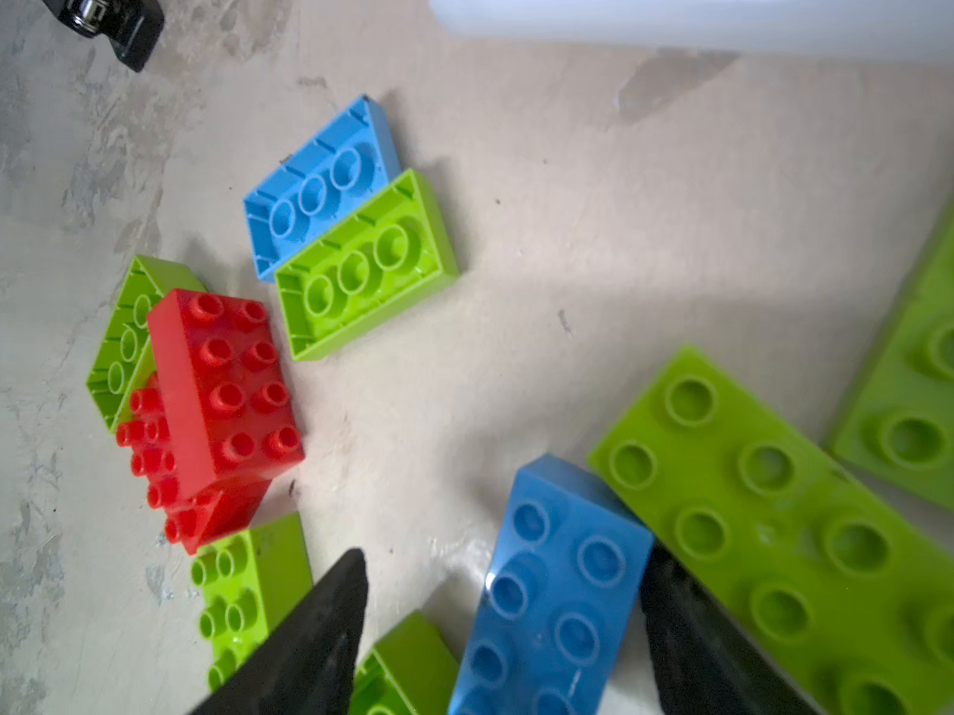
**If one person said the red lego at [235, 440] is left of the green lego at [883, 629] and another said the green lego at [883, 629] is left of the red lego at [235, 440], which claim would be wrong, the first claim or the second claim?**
the second claim

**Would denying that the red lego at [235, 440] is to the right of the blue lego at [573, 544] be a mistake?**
no

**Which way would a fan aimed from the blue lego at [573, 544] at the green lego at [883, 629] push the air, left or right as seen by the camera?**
right

